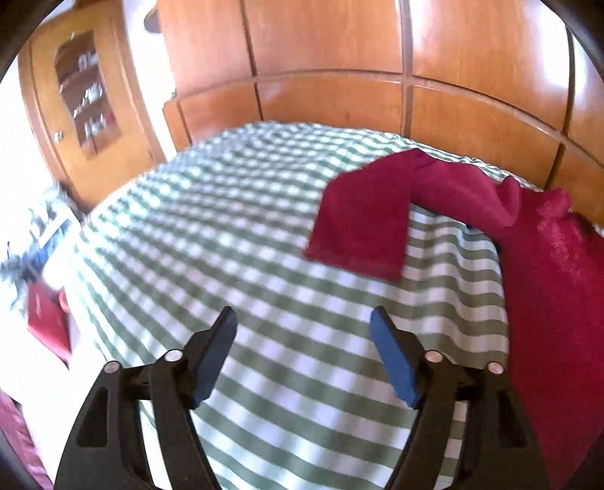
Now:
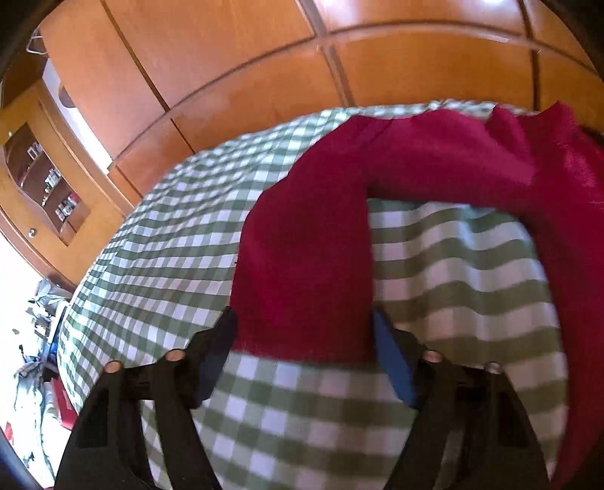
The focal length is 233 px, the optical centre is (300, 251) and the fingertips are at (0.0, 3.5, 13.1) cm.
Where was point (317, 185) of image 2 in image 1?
[382, 183]
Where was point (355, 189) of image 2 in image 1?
[407, 192]
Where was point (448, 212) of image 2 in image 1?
[453, 224]
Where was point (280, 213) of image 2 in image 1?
[352, 191]
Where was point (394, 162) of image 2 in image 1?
[433, 186]
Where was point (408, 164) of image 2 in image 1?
[440, 190]
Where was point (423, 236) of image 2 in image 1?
[436, 231]
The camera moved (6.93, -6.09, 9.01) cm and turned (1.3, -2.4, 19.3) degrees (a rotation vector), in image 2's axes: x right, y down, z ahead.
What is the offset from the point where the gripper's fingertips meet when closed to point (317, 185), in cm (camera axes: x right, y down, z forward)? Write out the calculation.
In image 1: (382, 183)
Lens distortion: too large to triangulate
Depth by eye ≈ 17.6 cm
Right of the camera ≈ 1.3 cm
Down from the camera ≈ -5.2 cm
From the fingertips = (right, down, depth) − fingertips = (1.3, -5.2, 17.6) − (0.0, 3.5, 13.1) = (1.3, -8.7, 4.5) cm
If I closed now, would that point be between the fingertips? no
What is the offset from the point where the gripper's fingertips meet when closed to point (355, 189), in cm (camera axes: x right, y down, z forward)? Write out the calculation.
In image 1: (407, 192)
Lens distortion: too large to triangulate
Depth by eye ≈ 16.6 cm
Right of the camera ≈ 4.1 cm
Down from the camera ≈ -4.7 cm
From the fingertips = (right, down, depth) − fingertips = (4.1, -4.7, 16.6) − (0.0, 3.5, 13.1) = (4.1, -8.2, 3.5) cm
If I closed now, would that point be between the fingertips? no
